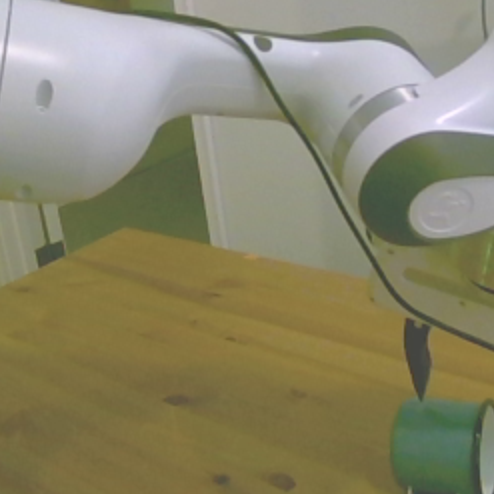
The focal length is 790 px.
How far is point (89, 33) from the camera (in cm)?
39.1
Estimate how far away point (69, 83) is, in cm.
37.3
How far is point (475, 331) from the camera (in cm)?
60.4
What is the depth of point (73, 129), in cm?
37.6
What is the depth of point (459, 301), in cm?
59.8
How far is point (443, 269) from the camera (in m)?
0.591
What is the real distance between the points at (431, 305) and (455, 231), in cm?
15.7
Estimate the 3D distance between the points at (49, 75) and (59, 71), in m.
0.005
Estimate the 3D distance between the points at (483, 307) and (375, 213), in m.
0.176
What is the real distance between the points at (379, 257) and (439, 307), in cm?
6.0
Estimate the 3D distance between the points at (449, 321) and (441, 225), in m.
0.172
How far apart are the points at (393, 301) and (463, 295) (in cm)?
5.9
